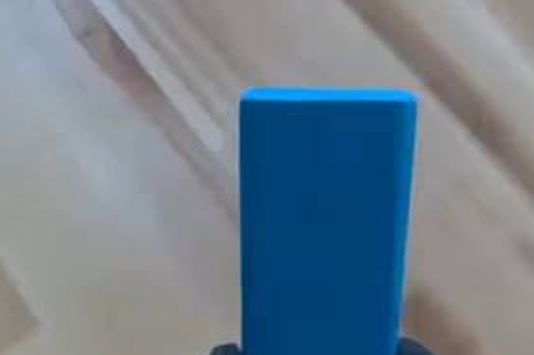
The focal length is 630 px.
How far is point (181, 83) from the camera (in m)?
0.262
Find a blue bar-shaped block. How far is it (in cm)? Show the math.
Location: (327, 139)
Endpoints: (244, 311), (398, 311)
Size in pixels = 398 - 244 = 154 px
Real size: about 2.3 cm
Distance = focal length * real size / size in pixels = 630 * 2.3 / 154 = 9.4 cm
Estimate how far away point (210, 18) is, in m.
0.271
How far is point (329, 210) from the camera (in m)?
0.090
